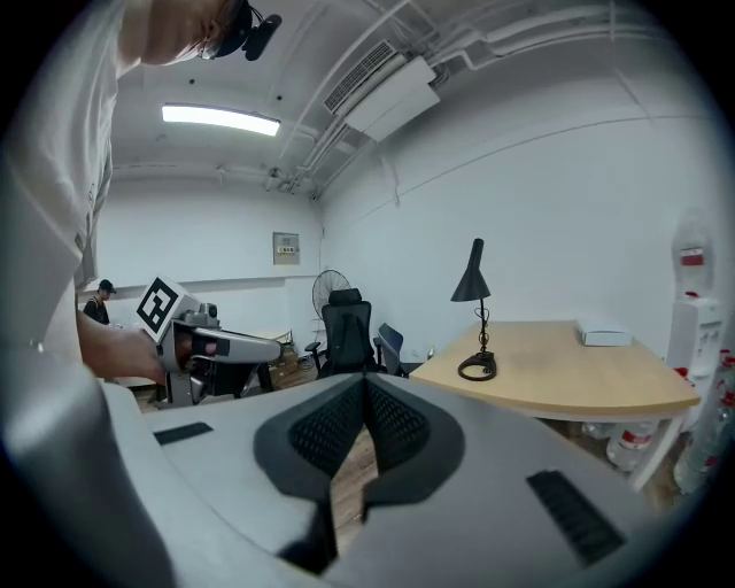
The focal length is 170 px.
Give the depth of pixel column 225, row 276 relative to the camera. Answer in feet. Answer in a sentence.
I'd estimate 6.7 feet.
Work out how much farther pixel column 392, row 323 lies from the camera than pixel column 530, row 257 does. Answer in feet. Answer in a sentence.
Pixel column 392, row 323 is farther by 3.3 feet.
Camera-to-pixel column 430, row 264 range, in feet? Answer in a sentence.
It's roughly 5.2 feet from the lens.
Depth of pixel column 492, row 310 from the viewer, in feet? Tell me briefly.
Roughly 4.0 feet.
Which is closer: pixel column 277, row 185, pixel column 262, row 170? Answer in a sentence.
Pixel column 262, row 170 is nearer the lens.
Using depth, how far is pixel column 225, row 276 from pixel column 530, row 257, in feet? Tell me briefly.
Roughly 10.9 feet in a straight line.
